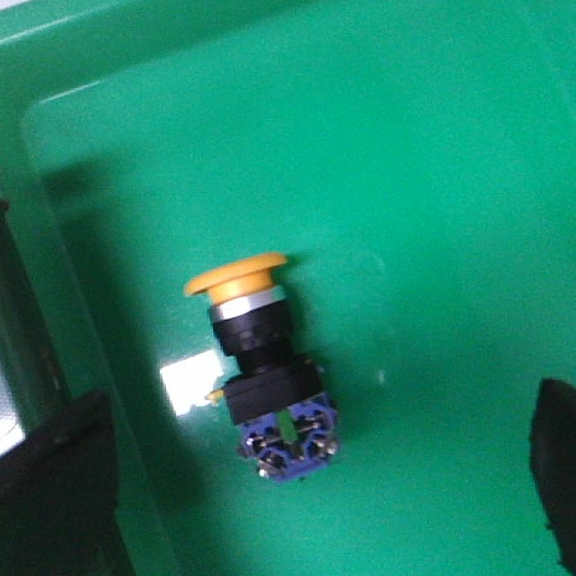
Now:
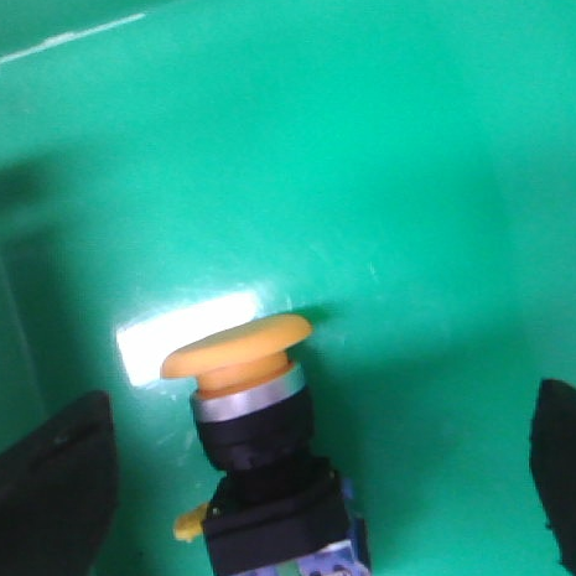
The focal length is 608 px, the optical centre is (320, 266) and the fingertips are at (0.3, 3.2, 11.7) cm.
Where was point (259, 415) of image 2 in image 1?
[254, 313]
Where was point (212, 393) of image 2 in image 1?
[221, 302]
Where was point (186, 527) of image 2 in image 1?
[213, 394]
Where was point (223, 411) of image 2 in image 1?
[230, 312]
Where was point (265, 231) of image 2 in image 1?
[252, 207]
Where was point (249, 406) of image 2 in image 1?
[247, 307]
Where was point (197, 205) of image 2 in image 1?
[201, 192]
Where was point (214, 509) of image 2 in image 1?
[229, 381]
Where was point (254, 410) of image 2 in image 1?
[250, 310]
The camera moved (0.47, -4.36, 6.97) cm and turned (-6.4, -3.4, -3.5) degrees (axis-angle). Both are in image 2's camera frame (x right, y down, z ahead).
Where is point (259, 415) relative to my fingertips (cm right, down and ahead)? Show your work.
Match in image 1: (254, 313)
Lens distortion: small
Corrected for the turn = (254, 313) rotated by (6.4, 3.4, 3.5) degrees = (290, 242)
Shift in y = 242 - 415 = -173 px
Pixels from centre = 242 - 266 = -24 px
Depth = (focal length * move down - pixels from centre * move ahead) / shift = (608 * (-4.36) - (-24) * 6.97) / (-173) = (-2650.88 - (-167.28)) / (-173) = -2483.6 / (-173) = 14.4 cm
Right of the camera = (x - centre x) * depth / focal length = (259 - 320) * 14.4 / 608 = -1.4 cm
Down from the camera = (y - centre y) * depth / focal length = (415 - 266) * 14.4 / 608 = 3.5 cm
Offset = (right, down, depth) - fingertips = (-1.4, 3.5, 14.4) - (0.3, 3.2, 11.7) = (-1.7, 0.3, 2.7) cm
Would closing now pinch that exact spot? no
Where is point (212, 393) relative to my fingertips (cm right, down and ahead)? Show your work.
Match in image 1: (221, 302)
Lens distortion: small
Corrected for the turn = (221, 302) rotated by (6.4, 3.4, 3.5) degrees = (258, 229)
Shift in y = 229 - 393 = -164 px
Pixels from centre = 229 - 266 = -37 px
Depth = (focal length * move down - pixels from centre * move ahead) / shift = (608 * (-4.36) - (-37) * 6.97) / (-164) = (-2650.88 - (-257.89)) / (-164) = -2392.99 / (-164) = 14.6 cm
Right of the camera = (x - centre x) * depth / focal length = (212 - 320) * 14.6 / 608 = -2.6 cm
Down from the camera = (y - centre y) * depth / focal length = (393 - 266) * 14.6 / 608 = 3.0 cm
Offset = (right, down, depth) - fingertips = (-2.6, 3.0, 14.6) - (0.3, 3.2, 11.7) = (-2.9, -0.2, 2.9) cm
Would closing now pinch that exact spot? no
